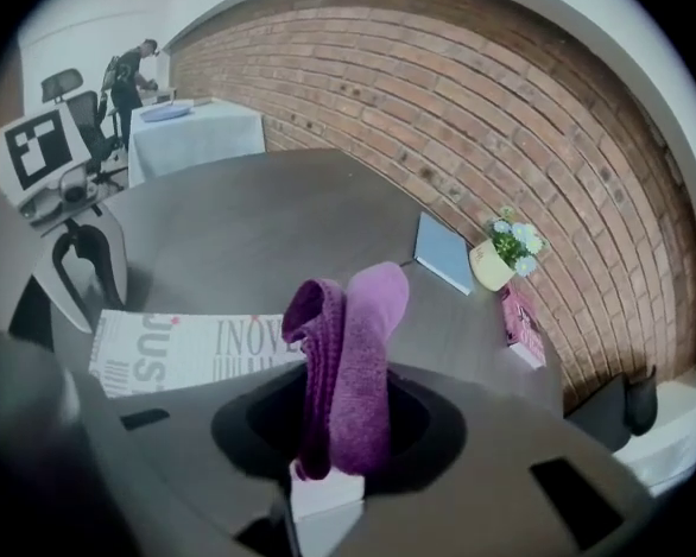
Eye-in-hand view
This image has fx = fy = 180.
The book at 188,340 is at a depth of 108mm.
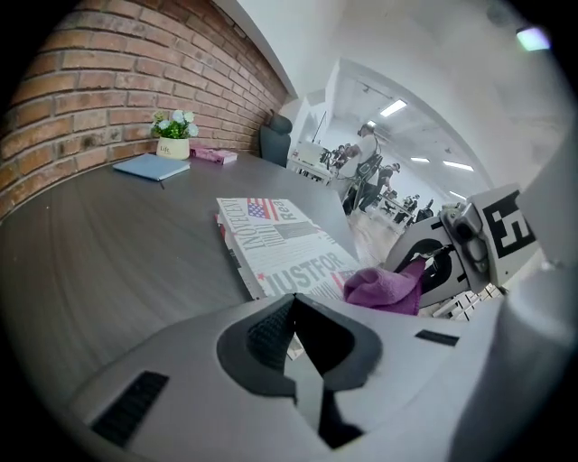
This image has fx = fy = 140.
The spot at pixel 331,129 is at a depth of 3916mm.
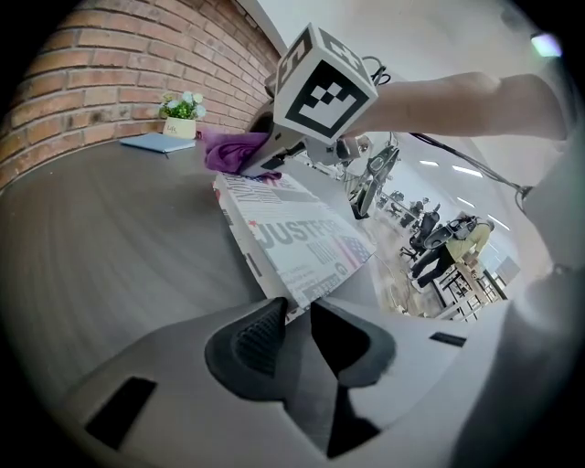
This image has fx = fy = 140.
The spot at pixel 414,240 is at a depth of 2131mm.
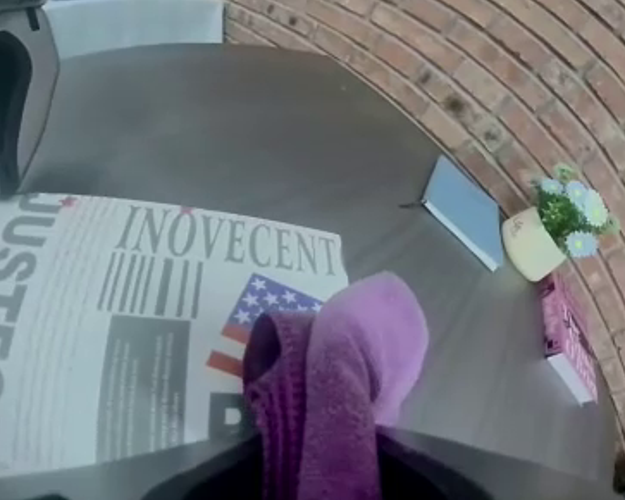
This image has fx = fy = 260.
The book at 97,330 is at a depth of 91mm.
